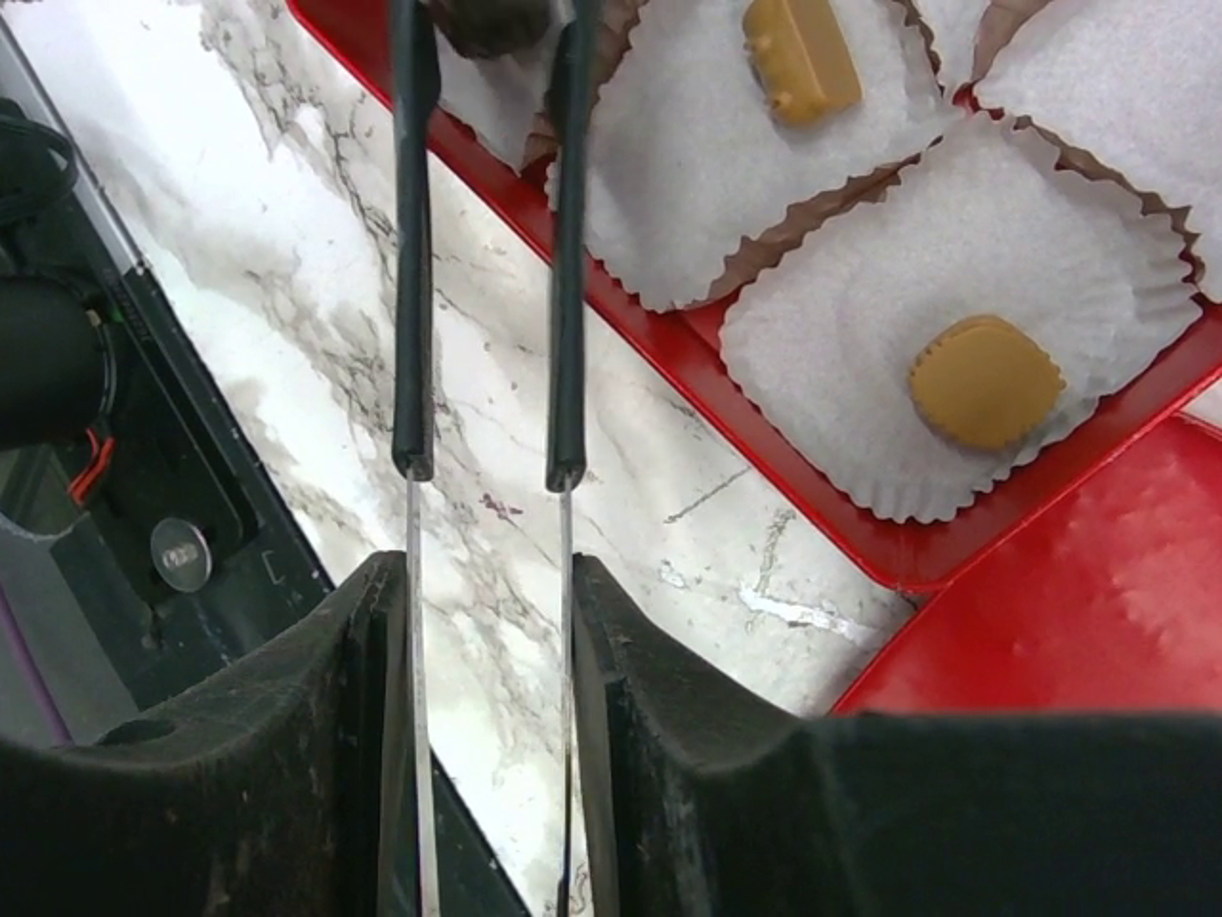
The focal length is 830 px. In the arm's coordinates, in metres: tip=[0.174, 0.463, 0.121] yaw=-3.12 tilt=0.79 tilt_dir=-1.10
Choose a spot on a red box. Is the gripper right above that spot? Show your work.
Red box: pixel (911, 554)
Spot straight below the gripper: (648, 469)
Gap right in the picture ≈ 0.070 m
Gap up in the picture ≈ -0.007 m
Picture right, in the arm's axes = (cos(yaw), sin(yaw)) = (cos(-3.12), sin(-3.12)) = (-1.000, -0.022)
Picture up, in the arm's axes = (-sin(yaw), cos(yaw)) = (0.022, -1.000)
Move = gap right * picture right + gap up * picture up = 0.070 * (-1.000, -0.022) + (-0.007) * (0.022, -1.000) = (-0.070, 0.005) m
New position = tip + move = (0.174, 0.463) + (-0.070, 0.005) = (0.104, 0.468) m
Distance to move = sqrt((-0.070)^2 + 0.005^2) = 0.070 m
Lined up (within 0.02 m)? 0.070 >= 0.02, so no
